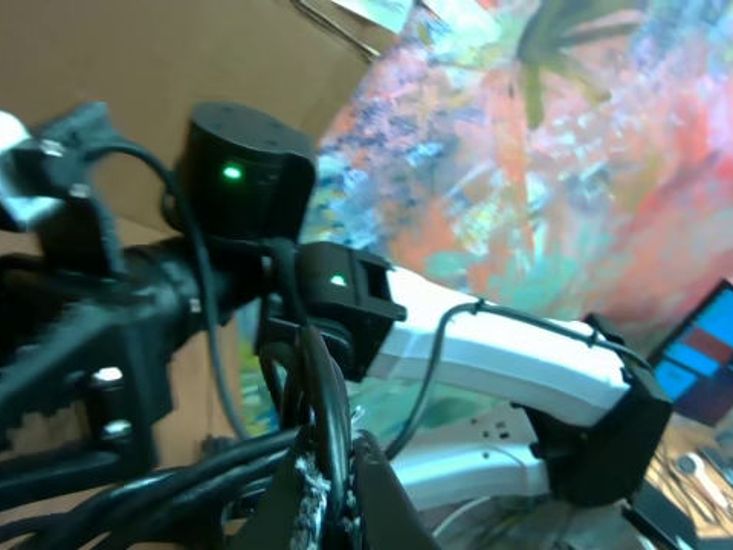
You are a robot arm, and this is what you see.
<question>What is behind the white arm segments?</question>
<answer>A multicoloured, paint-like surface is behind them.</answer>
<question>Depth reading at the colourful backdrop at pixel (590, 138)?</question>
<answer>around 97.1 cm</answer>
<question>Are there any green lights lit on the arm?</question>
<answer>Yes, green lights are lit.</answer>
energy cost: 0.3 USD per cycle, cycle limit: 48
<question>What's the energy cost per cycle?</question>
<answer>The energy cost is 0.3 USD per cycle.</answer>
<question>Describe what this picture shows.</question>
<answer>A black and white robot arm with dark cables running along it, in front of a colourful painted-looking surface, with a brown area on the left and a screen at the right edge.</answer>
